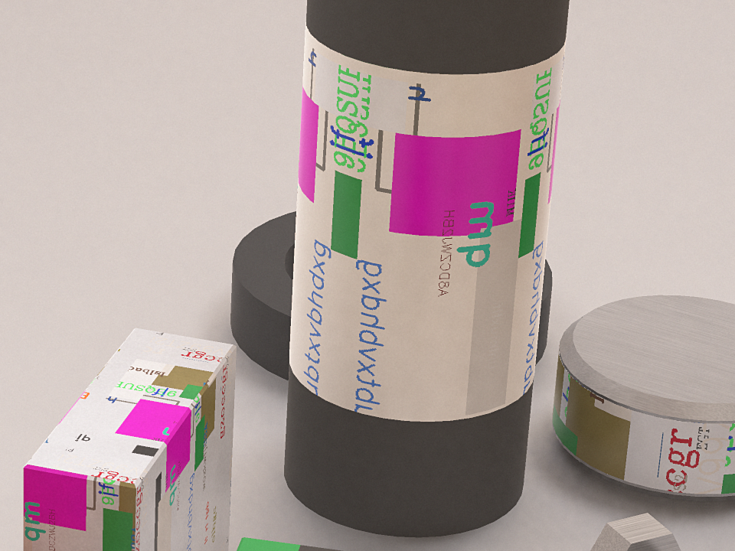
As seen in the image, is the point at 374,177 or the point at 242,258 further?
the point at 242,258

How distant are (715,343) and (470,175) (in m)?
0.141

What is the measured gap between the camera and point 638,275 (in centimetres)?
96.5

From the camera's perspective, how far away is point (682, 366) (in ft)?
2.694

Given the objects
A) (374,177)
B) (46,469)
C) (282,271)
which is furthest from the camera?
(282,271)

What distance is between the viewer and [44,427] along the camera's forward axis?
0.834 m

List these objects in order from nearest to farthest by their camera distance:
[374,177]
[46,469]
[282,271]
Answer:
[46,469]
[374,177]
[282,271]

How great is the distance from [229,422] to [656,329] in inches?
6.66

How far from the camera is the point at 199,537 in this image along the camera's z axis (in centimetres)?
73.2

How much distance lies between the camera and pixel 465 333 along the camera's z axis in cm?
75.8

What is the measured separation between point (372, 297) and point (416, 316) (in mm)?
14

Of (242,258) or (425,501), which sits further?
(242,258)

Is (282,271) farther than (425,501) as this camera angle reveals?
Yes

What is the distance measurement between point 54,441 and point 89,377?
7.35 inches

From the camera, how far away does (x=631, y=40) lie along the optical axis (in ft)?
3.935

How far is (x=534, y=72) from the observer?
2.405ft

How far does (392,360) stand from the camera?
29.91 inches

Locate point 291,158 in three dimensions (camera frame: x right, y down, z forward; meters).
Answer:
(-0.031, -0.047, 1.048)

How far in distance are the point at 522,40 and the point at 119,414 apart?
154mm

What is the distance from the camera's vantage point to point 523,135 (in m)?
0.740

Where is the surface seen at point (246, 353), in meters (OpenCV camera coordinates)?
(-0.041, 0.027, 0.888)

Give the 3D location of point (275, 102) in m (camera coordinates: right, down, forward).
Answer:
(-0.039, -0.074, 1.103)
